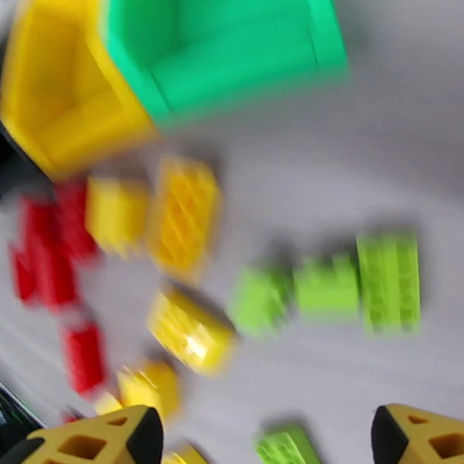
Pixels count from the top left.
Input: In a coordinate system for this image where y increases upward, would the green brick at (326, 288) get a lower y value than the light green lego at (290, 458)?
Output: no
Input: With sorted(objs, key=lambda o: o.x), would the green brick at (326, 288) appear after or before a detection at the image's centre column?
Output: after
